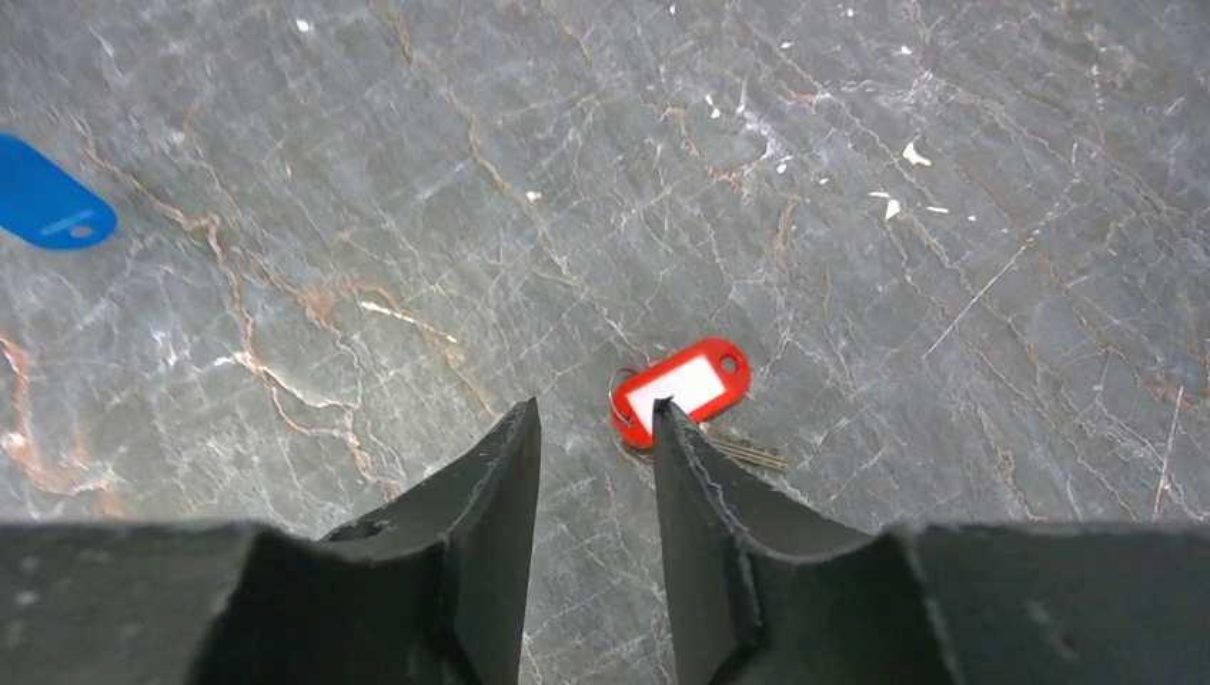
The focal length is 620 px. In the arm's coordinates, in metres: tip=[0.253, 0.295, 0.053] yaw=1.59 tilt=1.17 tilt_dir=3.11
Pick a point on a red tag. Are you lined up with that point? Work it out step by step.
Red tag: at (704, 377)
Where the gripper would land, going straight down: (582, 437)
Offset right in the image ≈ 0.037 m
Offset up in the image ≈ 0.018 m
Image right, in the arm's axes = (cos(yaw), sin(yaw)) = (cos(1.59), sin(1.59)) = (-0.019, 1.000)
Image up, in the arm's axes = (-sin(yaw), cos(yaw)) = (-1.000, -0.019)
Move = offset right * image right + offset up * image up = 0.037 * (-0.019, 1.000) + 0.018 * (-1.000, -0.019) = (-0.019, 0.037) m
Target = tip + move = (0.253, 0.295) + (-0.019, 0.037) = (0.234, 0.332) m
Length of the move = sqrt((-0.019)^2 + 0.037^2) = 0.042 m
Lined up (within 0.02 m)? 0.042 >= 0.02, so no
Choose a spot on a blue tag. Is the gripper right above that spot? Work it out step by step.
Blue tag: at (52, 213)
Where the gripper would land, going straight down: (582, 437)
Offset right in the image ≈ -0.156 m
Offset up in the image ≈ 0.062 m
Image right, in the arm's axes = (cos(yaw), sin(yaw)) = (cos(1.59), sin(1.59)) = (-0.019, 1.000)
Image up, in the arm's axes = (-sin(yaw), cos(yaw)) = (-1.000, -0.019)
Move = offset right * image right + offset up * image up = -0.156 * (-0.019, 1.000) + 0.062 * (-1.000, -0.019) = (-0.059, -0.157) m
Target = tip + move = (0.253, 0.295) + (-0.059, -0.157) = (0.194, 0.138) m
Length of the move = sqrt((-0.059)^2 + (-0.157)^2) = 0.168 m
Lined up (within 0.02 m)? 0.168 >= 0.02, so no
